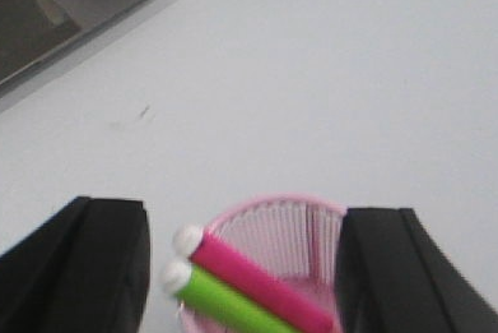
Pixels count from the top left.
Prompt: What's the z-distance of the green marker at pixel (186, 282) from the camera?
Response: The z-distance from the camera to the green marker at pixel (186, 282) is 24.6 cm.

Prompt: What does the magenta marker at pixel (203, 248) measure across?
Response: The estimated width of the magenta marker at pixel (203, 248) is 1.3 cm.

